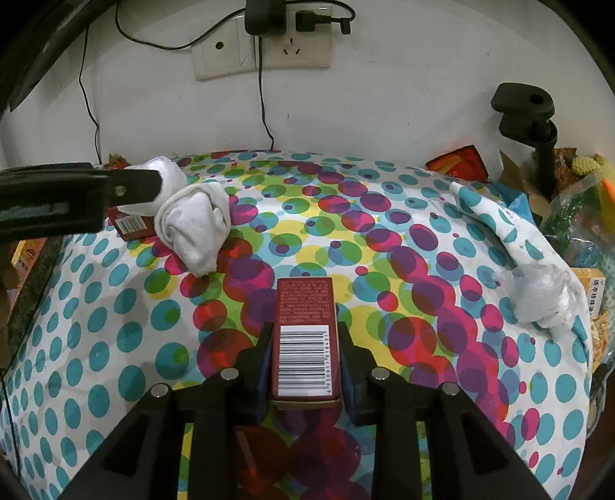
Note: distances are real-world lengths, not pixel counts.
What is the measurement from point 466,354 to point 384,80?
0.27m

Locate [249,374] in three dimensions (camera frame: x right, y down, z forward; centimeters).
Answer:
(-2.0, 3.9, 7.8)

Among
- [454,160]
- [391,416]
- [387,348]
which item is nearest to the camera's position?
[391,416]

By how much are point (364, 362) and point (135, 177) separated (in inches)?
5.31

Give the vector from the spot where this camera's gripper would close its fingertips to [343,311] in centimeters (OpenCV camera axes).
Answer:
(2.3, -0.9, 0.9)

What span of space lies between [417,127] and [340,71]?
0.11 m

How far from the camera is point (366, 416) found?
64 millimetres

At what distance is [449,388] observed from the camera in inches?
2.50

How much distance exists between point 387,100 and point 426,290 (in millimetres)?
217

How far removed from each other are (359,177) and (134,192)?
8.45 inches

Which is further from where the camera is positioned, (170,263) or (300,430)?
(170,263)

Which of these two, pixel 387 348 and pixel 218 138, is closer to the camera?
pixel 387 348

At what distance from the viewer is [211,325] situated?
135 millimetres

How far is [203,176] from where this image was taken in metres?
0.26

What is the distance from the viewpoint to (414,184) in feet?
0.76

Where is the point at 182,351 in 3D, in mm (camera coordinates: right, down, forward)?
(-73, 52, 122)

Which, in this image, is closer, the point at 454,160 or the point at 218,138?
the point at 454,160

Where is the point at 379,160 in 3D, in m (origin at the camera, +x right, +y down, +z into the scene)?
(0.096, -0.134, 0.269)

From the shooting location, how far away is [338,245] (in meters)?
0.17

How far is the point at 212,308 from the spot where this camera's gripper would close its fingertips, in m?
0.06

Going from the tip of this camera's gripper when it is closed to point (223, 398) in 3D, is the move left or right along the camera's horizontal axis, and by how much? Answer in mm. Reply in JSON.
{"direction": "left", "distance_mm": 26}

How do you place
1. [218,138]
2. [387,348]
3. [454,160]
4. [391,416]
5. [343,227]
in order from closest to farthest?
[391,416] → [387,348] → [343,227] → [454,160] → [218,138]

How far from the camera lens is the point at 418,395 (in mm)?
67

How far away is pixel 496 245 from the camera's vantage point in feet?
0.56

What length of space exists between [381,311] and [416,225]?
0.09 m

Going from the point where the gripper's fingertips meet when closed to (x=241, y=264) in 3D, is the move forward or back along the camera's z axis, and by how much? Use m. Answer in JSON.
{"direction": "forward", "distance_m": 0.036}

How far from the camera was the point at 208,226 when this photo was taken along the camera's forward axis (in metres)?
0.14
